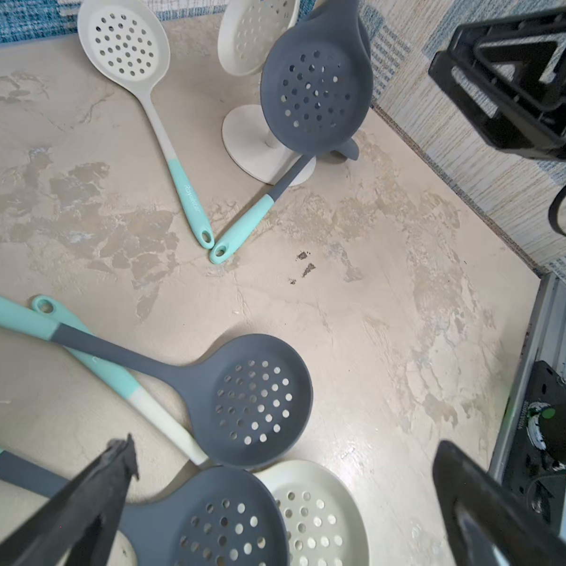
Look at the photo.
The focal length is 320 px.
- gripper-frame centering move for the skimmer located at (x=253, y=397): 2.8 cm left, then 12.8 cm down
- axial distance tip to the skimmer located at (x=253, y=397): 14.0 cm
